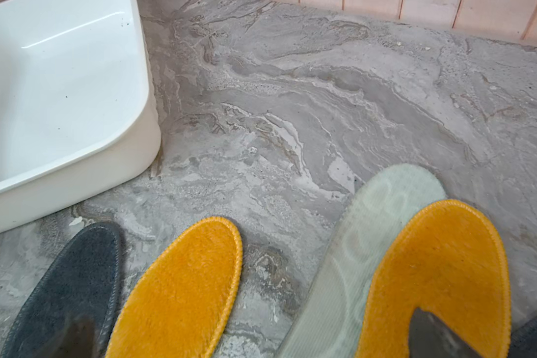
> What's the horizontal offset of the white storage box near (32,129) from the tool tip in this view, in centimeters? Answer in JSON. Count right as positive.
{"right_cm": -27.6}
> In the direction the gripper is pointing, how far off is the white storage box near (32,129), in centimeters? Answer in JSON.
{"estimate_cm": 30.2}
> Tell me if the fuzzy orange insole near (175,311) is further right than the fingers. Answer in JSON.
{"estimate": false}
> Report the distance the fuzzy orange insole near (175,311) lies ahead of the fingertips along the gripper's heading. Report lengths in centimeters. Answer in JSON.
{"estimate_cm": 10.4}
